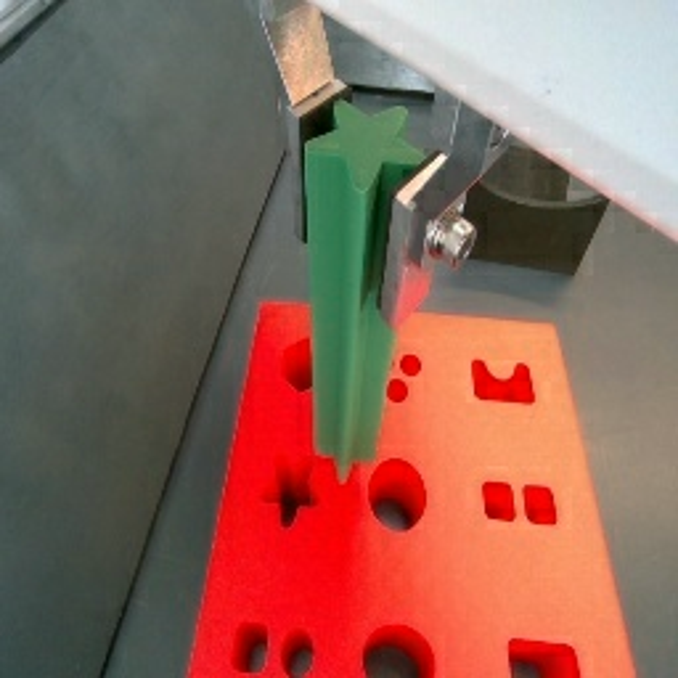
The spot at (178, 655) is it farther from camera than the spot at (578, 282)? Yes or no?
no
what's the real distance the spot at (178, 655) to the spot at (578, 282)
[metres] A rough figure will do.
0.42 m
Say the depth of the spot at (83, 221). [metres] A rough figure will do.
0.30 m
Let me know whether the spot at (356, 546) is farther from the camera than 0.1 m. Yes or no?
yes
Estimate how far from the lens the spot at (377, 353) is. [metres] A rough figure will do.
0.16 m
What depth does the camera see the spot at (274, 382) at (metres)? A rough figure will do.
0.29 m
